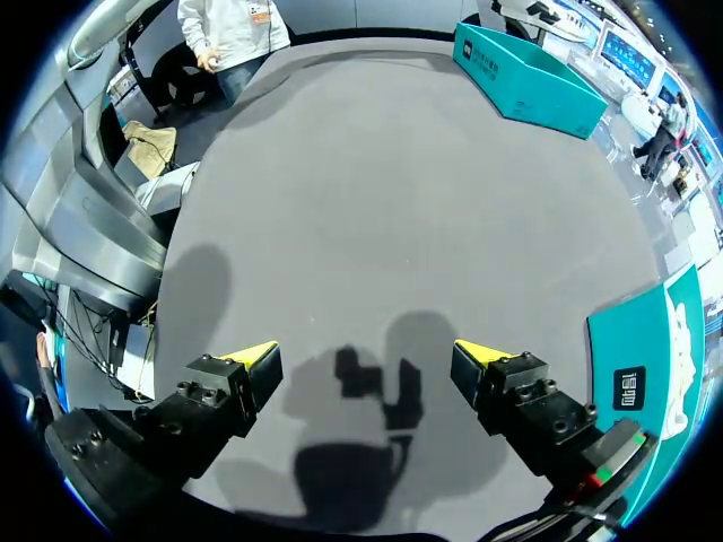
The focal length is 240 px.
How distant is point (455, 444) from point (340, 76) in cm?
71.2

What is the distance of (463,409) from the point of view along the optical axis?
196 millimetres

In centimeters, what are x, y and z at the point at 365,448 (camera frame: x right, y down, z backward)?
(-0.1, 18.9, -18.5)

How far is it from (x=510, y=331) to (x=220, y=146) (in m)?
0.565

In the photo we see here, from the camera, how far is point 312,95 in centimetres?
41.9

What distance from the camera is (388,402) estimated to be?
205 millimetres

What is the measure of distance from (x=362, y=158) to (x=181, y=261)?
1.022 ft

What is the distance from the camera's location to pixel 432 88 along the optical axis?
0.417 metres

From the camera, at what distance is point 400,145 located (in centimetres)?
33.7

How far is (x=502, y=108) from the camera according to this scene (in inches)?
14.52

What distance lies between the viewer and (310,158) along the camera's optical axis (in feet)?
1.097

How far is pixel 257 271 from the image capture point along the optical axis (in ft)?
0.875

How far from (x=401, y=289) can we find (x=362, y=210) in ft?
0.360

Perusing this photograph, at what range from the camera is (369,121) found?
366 mm

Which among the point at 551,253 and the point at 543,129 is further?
the point at 543,129

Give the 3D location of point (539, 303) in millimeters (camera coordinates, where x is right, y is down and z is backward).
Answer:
(210, 52, -233)

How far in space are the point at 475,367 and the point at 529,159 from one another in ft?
1.332

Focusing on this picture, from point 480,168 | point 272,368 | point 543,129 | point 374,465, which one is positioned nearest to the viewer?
point 272,368

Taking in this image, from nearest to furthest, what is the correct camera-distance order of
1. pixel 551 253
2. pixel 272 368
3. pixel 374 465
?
pixel 272 368 < pixel 374 465 < pixel 551 253

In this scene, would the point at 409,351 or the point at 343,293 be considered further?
the point at 343,293

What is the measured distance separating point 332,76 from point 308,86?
0.234 feet

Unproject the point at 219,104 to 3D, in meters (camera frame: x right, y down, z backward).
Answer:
(-1.489, -1.580, -1.699)
